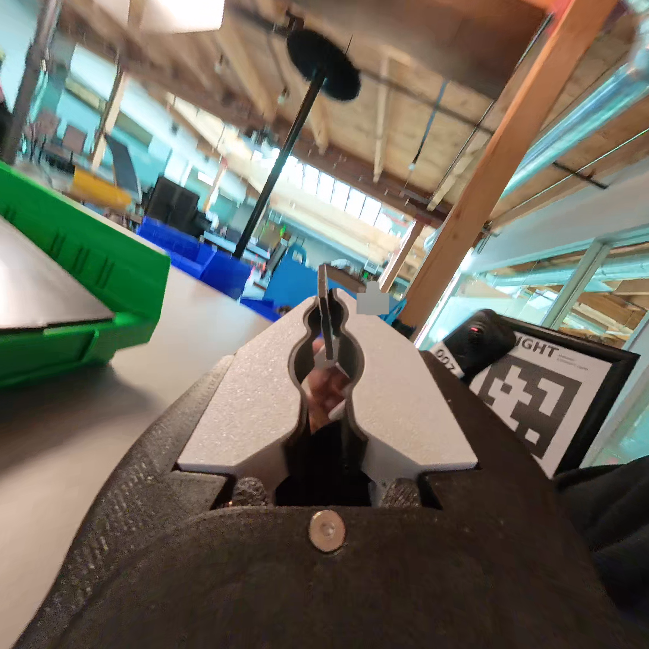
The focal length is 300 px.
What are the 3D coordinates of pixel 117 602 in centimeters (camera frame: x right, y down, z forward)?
(-3.0, 4.0, 4.3)

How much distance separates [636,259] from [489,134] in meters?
1.89

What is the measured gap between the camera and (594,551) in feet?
0.86

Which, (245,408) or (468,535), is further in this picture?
(245,408)

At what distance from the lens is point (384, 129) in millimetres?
4199

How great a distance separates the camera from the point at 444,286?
1.70 metres

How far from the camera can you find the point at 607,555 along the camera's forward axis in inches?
9.88

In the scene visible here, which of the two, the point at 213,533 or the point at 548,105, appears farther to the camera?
the point at 548,105

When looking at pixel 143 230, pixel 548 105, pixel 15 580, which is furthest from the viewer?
pixel 548 105

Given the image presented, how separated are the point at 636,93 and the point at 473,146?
218.0 cm

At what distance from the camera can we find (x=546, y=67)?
1.53 meters

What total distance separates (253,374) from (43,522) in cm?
12.9

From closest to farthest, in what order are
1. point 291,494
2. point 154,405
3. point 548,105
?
point 291,494, point 154,405, point 548,105

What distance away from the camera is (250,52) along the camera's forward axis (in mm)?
4421

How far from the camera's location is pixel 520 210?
4333 millimetres

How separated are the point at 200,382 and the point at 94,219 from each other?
0.25 metres

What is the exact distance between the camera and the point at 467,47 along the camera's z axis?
5.914 feet

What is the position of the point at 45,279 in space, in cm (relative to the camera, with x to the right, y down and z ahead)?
(-18.2, -2.9, 19.7)

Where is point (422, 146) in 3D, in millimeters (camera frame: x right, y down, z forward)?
(1428, -2595, 4405)

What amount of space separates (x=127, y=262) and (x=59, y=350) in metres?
0.10

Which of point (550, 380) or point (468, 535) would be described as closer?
point (468, 535)

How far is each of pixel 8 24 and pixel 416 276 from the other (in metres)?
7.55

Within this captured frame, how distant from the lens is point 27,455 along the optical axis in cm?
15.1
